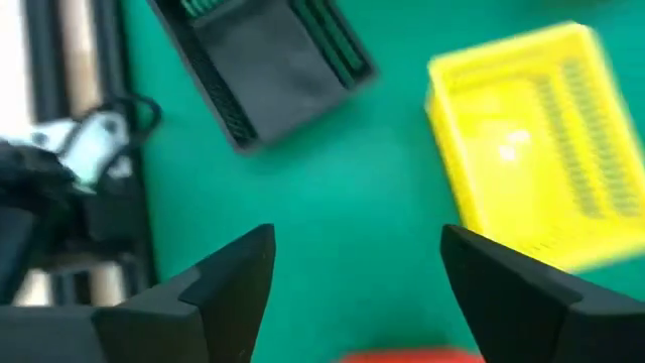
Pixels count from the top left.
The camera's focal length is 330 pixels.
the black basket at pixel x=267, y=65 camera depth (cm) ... 27.7
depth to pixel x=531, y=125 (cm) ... 27.0
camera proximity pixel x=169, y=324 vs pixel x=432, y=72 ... pixel x=169, y=324
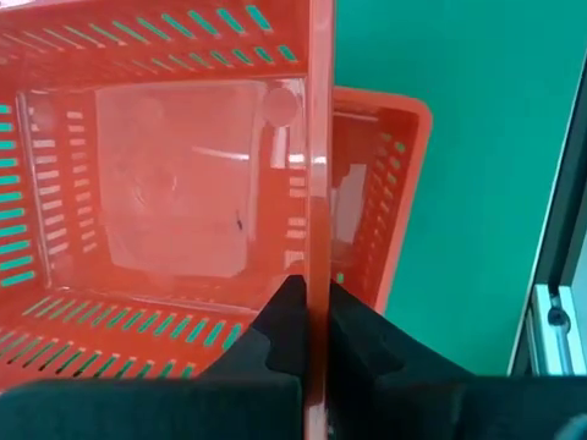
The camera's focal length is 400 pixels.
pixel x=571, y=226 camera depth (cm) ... 23.1
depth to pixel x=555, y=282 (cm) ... 24.0
